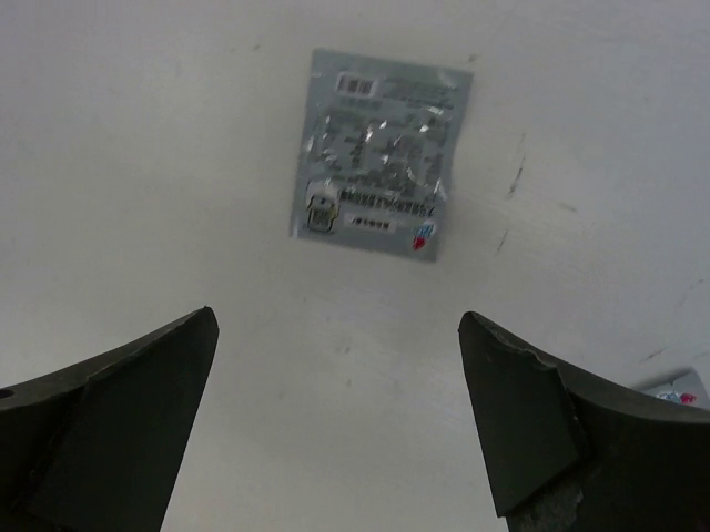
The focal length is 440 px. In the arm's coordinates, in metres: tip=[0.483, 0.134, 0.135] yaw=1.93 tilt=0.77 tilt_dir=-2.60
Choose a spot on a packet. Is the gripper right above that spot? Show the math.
Packet: at (379, 150)
Where the gripper would land: (379, 275)
Gap right in the image ~ 0.000 m
Gap up in the image ~ 0.072 m
Image right, in the arm's axes = (cos(yaw), sin(yaw)) = (cos(1.93), sin(1.93)) = (-0.352, 0.936)
Image up, in the arm's axes = (-sin(yaw), cos(yaw)) = (-0.936, -0.352)
Move = gap right * image right + gap up * image up = 0.000 * (-0.352, 0.936) + 0.072 * (-0.936, -0.352) = (-0.067, -0.025) m
Goal = tip + move = (0.483, 0.134) + (-0.067, -0.025) = (0.416, 0.109) m
Distance to move = sqrt((-0.067)**2 + (-0.025)**2) = 0.072 m
Lined up (within 0.02 m)? 0.072 >= 0.02, so no
